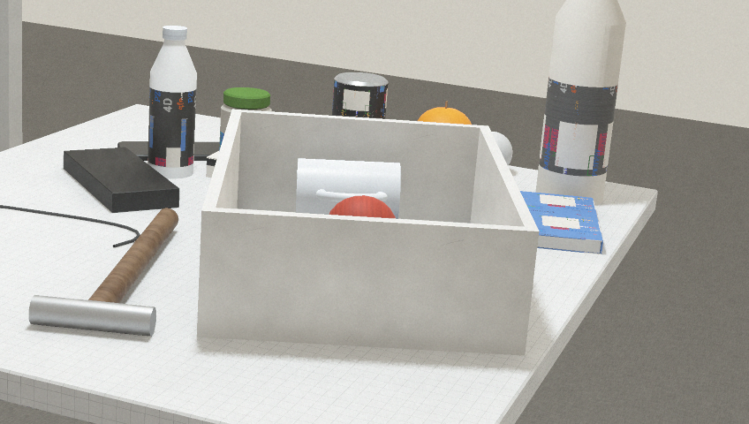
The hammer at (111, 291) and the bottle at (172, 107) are 0.47 metres apart.
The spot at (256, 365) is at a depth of 1.18 metres.
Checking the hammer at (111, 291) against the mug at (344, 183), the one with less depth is the hammer.
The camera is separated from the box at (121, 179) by 1.60 metres.
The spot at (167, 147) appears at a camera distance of 1.70 metres.
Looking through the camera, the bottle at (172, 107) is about 1.68 metres away.
